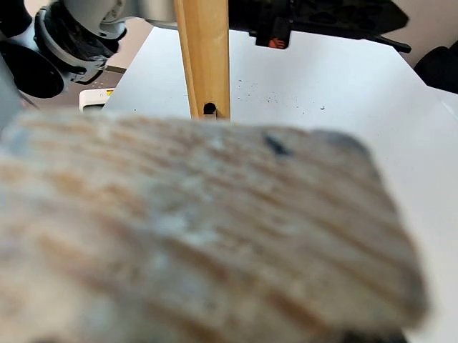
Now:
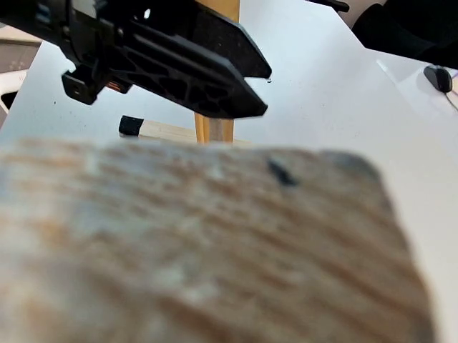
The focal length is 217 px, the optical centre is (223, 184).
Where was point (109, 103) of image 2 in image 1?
[177, 116]
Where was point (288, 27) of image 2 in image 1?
[344, 63]
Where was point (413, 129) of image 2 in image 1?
out of view
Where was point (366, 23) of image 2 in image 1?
[429, 64]
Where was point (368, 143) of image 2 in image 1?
[427, 179]
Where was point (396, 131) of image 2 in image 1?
out of view
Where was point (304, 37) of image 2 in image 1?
[361, 72]
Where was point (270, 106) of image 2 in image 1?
hidden
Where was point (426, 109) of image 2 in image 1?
out of view
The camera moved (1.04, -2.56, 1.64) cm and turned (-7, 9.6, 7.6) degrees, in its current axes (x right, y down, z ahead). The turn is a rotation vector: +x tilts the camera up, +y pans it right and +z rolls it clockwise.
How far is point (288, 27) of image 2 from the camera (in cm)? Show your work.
In image 1: (344, 63)
Lens distortion: small
Without the rotation = (344, 63) rotated by (7, -9.6, -7.6) degrees = (289, 23)
Disparity in y = 23 - 27 = -4 px, too small to triangulate
Estimated depth ≈ 59.4 cm
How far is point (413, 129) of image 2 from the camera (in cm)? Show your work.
In image 1: out of view, so can't triangulate
Estimated depth ≈ 47.8 cm
